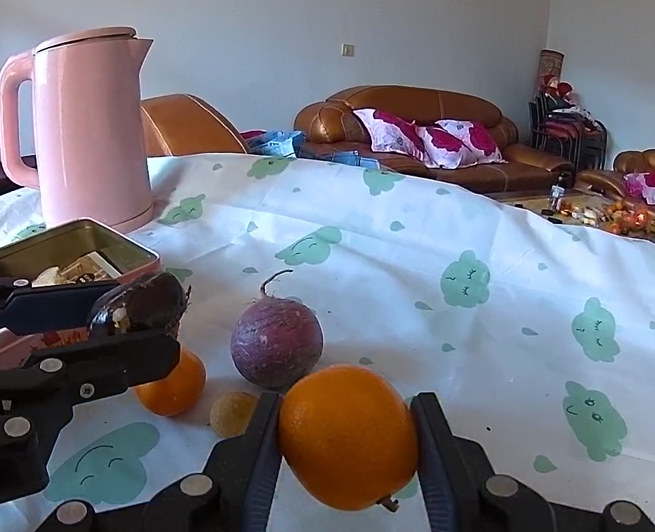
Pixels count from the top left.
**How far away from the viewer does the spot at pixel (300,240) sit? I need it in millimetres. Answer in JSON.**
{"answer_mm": 411}

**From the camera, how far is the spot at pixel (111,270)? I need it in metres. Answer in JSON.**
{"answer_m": 0.34}

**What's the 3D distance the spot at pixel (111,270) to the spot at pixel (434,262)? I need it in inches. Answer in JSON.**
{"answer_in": 11}

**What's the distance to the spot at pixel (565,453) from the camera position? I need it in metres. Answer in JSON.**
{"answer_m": 0.19}

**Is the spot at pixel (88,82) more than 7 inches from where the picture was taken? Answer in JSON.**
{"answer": true}

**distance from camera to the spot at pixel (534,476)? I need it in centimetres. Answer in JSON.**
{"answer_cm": 17}

